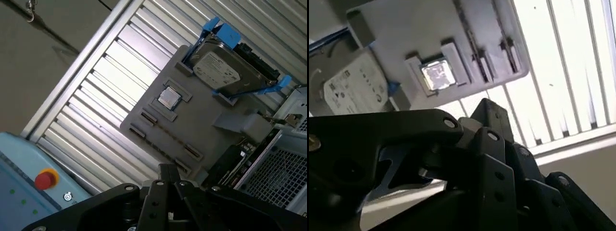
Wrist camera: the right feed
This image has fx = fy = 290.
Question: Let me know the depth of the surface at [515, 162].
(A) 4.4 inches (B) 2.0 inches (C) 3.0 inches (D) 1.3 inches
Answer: (A)

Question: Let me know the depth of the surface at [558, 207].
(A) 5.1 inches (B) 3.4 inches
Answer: (B)

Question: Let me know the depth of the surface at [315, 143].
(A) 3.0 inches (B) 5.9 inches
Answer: (A)

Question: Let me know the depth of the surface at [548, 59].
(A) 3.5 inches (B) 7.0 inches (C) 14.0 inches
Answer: (C)

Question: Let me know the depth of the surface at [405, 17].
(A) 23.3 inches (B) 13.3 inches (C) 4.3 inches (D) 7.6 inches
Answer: (B)

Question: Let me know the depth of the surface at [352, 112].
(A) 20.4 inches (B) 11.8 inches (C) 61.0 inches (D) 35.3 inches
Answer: (B)

